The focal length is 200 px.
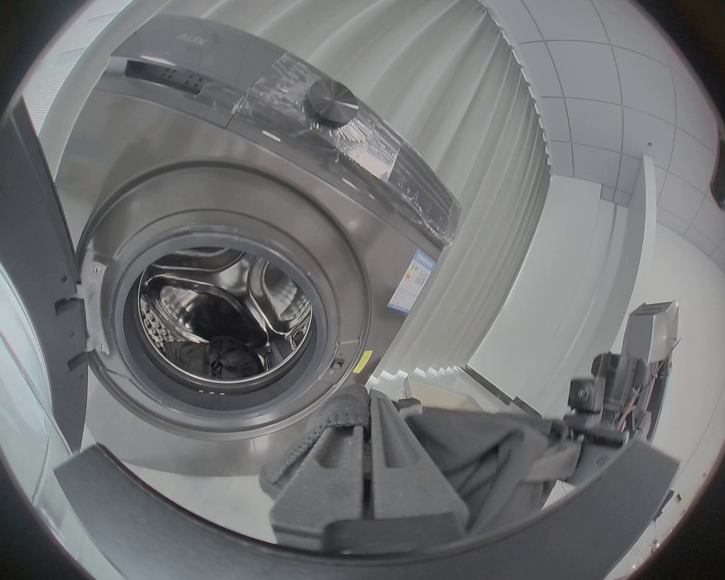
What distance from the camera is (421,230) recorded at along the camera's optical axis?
0.297 metres

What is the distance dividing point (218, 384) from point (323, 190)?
394mm

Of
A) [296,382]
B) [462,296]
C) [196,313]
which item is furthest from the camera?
[462,296]

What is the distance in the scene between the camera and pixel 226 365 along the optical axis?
0.392 m

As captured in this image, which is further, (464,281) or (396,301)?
(464,281)

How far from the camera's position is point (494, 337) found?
2.037 m

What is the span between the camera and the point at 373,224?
0.838 feet

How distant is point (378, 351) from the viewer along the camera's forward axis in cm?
37.5

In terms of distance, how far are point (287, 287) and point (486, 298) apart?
69.27 inches

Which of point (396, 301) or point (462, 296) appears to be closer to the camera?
point (396, 301)

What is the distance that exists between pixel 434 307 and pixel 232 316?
1093 mm

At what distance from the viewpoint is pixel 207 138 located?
128mm

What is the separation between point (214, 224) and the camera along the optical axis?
6.78 inches

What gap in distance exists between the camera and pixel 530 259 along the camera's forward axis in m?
1.895

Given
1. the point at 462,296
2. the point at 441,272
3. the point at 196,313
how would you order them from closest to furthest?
the point at 196,313 → the point at 441,272 → the point at 462,296

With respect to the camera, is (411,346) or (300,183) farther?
(411,346)

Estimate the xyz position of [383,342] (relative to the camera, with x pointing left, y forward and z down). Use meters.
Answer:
(-0.041, 0.371, 0.101)

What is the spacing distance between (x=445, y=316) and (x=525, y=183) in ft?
4.681

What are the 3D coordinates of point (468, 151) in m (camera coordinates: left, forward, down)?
(-0.559, 0.822, -0.731)

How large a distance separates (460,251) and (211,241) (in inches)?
47.97

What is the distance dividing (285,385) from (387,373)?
110.0cm

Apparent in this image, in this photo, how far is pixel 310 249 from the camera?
23.8cm

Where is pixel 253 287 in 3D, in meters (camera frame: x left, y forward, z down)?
(0.288, 0.480, -0.006)
